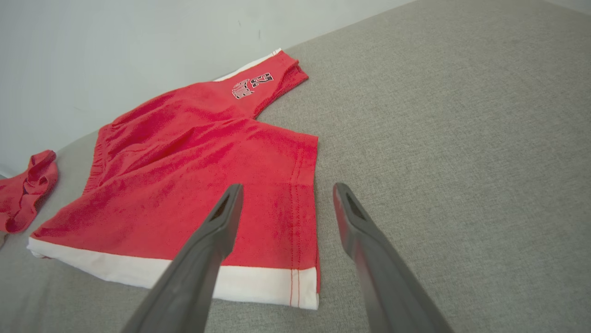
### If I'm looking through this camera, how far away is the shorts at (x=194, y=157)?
Approximately 244 millimeters.

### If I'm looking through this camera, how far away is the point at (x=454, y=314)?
Approximately 132 millimeters.

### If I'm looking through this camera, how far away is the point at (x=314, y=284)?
Approximately 155 millimeters.

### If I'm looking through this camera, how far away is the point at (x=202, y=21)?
Approximately 503 millimeters.

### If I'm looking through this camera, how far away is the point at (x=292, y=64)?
Approximately 290 millimeters.

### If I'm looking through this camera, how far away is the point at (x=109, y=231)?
Approximately 220 millimeters.

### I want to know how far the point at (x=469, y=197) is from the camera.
Roughly 157 millimeters.

